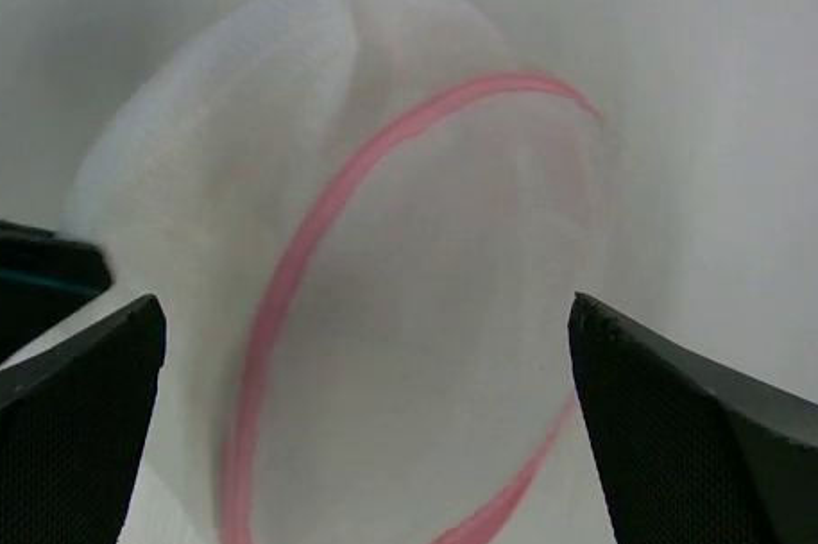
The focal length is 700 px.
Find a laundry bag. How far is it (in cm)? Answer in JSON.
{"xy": [339, 108], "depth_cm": 27.4}
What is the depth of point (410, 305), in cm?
28.0
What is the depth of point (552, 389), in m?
0.29
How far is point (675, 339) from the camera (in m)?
0.30
